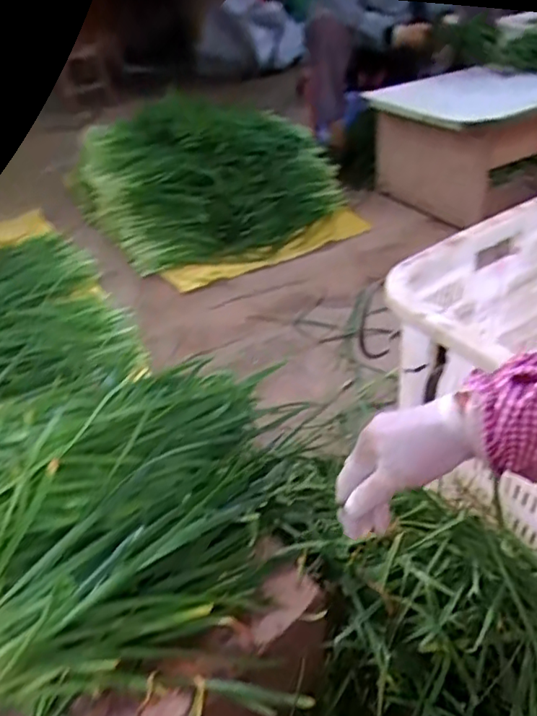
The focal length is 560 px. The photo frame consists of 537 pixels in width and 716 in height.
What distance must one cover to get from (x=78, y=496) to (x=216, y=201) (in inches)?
37.77

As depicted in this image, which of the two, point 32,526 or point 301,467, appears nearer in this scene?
point 32,526

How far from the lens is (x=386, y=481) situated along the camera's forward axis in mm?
403

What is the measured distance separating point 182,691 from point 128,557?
4.73 inches

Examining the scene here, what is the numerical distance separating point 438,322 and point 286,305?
0.722m

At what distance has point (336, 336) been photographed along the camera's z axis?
1.126 meters

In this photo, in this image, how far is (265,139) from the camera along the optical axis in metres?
1.341

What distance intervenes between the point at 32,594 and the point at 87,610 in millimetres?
48

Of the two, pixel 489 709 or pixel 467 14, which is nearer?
pixel 489 709

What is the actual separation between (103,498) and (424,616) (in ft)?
1.181

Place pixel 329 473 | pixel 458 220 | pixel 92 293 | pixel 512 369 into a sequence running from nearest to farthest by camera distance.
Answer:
pixel 512 369 → pixel 329 473 → pixel 92 293 → pixel 458 220

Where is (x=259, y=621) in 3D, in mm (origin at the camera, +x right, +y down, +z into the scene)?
(-8, 241, 513)

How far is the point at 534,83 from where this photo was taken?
1.318 meters

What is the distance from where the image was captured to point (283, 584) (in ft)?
1.766

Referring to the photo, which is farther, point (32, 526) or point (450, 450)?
point (32, 526)

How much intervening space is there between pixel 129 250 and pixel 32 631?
1.022m

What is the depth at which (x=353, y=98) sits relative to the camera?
145.5 centimetres

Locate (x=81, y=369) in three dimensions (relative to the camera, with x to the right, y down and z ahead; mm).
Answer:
(-363, 22, 1086)

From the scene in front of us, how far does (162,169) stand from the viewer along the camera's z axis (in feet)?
4.441

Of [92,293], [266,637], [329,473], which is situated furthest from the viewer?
[92,293]

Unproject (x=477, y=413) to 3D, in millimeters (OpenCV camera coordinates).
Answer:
(137, 36, 367)

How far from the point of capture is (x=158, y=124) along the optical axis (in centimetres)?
147.9

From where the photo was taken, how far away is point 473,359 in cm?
56.6
